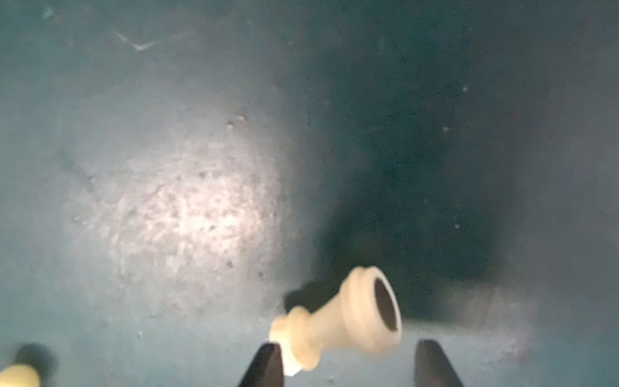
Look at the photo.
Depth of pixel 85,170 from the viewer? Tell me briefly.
Around 118 mm.

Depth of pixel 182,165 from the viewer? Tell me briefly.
Around 115 mm.

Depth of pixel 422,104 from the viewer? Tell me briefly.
Around 103 mm.

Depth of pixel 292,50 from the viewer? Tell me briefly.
Around 102 mm.

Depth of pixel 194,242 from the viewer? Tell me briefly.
Around 122 mm.

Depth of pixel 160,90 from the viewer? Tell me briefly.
Around 108 mm.

